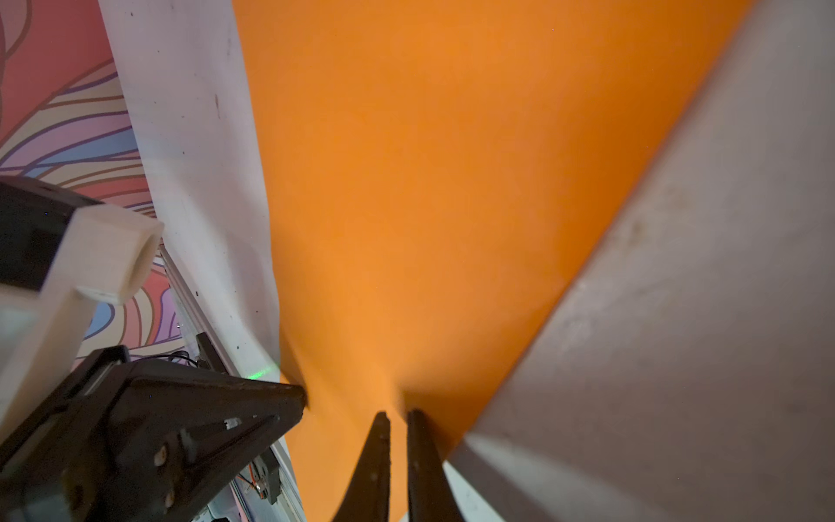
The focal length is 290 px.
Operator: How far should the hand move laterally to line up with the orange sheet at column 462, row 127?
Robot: That's 1.1 centimeters right.
